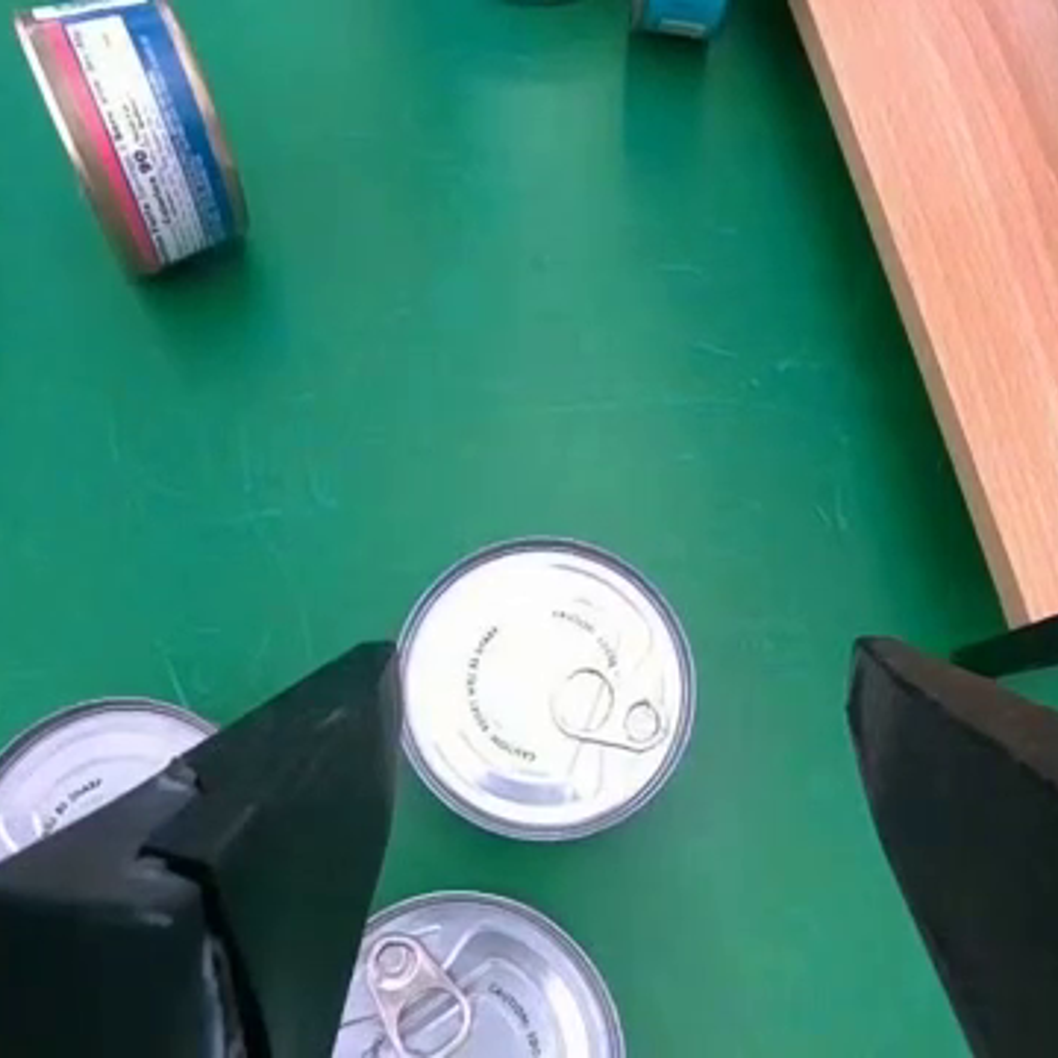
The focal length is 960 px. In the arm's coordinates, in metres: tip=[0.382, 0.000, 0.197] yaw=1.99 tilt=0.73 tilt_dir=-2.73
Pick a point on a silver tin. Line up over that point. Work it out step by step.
Silver tin: at (542, 686)
Where the gripper would land: (558, 810)
Gap right in the picture ≈ -0.005 m
Gap up in the picture ≈ 0.034 m
Picture right, in the arm's axes = (cos(yaw), sin(yaw)) = (cos(1.99), sin(1.99)) = (-0.407, 0.913)
Picture up, in the arm's axes = (-sin(yaw), cos(yaw)) = (-0.913, -0.407)
Move = gap right · picture right + gap up · picture up = -0.005 · (-0.407, 0.913) + 0.034 · (-0.913, -0.407) = (-0.029, -0.018) m
Target = tip + move = (0.382, 0.000) + (-0.029, -0.018) = (0.353, -0.018) m
Length of the move = √((-0.029)² + (-0.018)²) = 0.034 m
Lined up already (within 0.02 m)? 0.034 ≥ 0.02, so no
